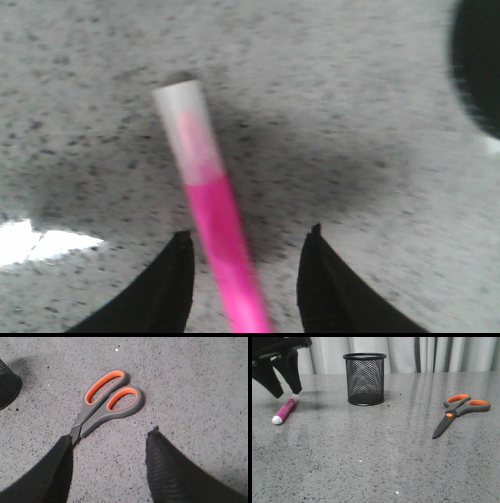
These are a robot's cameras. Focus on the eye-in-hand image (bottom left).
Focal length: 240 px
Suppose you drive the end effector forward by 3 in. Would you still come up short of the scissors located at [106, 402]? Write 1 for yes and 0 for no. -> 1
